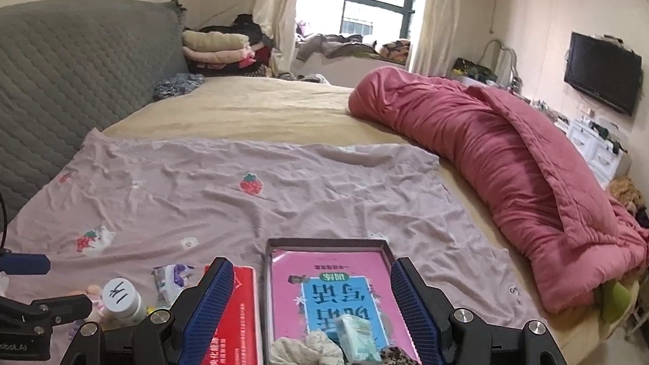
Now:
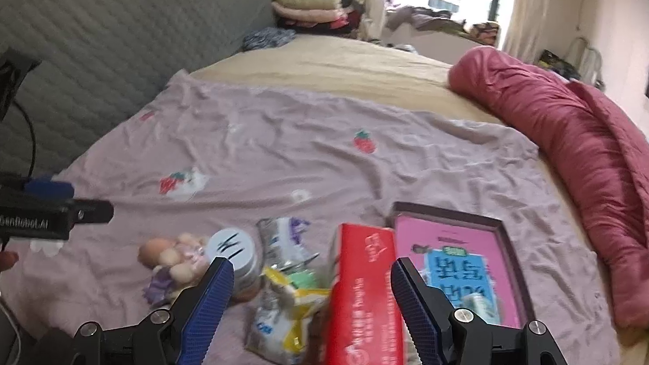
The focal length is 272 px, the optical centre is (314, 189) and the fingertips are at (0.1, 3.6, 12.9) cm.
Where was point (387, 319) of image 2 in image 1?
[239, 343]
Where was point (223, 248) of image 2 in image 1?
[113, 294]
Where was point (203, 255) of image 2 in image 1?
[107, 301]
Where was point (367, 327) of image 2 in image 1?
[221, 351]
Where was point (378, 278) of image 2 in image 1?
[235, 309]
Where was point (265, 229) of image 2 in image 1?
[157, 276]
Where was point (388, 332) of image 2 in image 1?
[240, 354]
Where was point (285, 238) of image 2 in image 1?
[170, 283]
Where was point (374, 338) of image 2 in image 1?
[227, 359]
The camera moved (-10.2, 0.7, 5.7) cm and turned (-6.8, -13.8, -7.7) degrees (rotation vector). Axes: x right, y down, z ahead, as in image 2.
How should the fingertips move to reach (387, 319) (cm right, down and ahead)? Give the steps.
Same point in image 1: (239, 343)
Lens distortion: too large to triangulate
Depth ~ 22.0 cm
Right of the camera ~ 6.6 cm
Down from the camera ~ 11.7 cm
From the fingertips = (right, down, depth) - fingertips = (6.6, 11.7, 22.0) - (0.1, 3.6, 12.9) = (6.5, 8.1, 9.1) cm
If I closed now, would that point be between the fingertips? no
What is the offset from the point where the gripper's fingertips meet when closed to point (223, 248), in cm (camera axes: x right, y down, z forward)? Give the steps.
Same point in image 1: (113, 294)
Lens distortion: too large to triangulate
Depth ~ 25.4 cm
Right of the camera ~ -9.0 cm
Down from the camera ~ 5.9 cm
From the fingertips = (right, down, depth) - fingertips = (-9.0, 5.9, 25.4) - (0.1, 3.6, 12.9) = (-9.1, 2.3, 12.5) cm
If I closed now, would that point be between the fingertips? no
